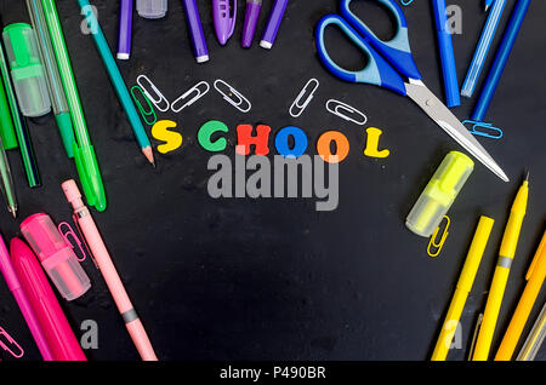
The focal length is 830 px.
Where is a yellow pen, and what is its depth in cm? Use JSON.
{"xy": [501, 271], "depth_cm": 59.5}
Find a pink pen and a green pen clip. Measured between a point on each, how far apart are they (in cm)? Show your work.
Pink pen: pixel (108, 271), depth: about 58.6 cm
Green pen clip: pixel (90, 177), depth: about 59.2 cm
Gap in the image plane: about 6.9 cm
Depth gap = 59.2 - 58.6 = 0.6 cm
Straight-line distance = sqrt(gap in the image plane^2 + depth gap^2) = sqrt(6.9^2 + 0.6^2) = 6.9 cm
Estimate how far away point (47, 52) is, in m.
0.595
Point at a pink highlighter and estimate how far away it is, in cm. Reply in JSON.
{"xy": [45, 304], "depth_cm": 58.0}
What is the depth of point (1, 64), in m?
0.593
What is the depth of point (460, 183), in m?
0.597
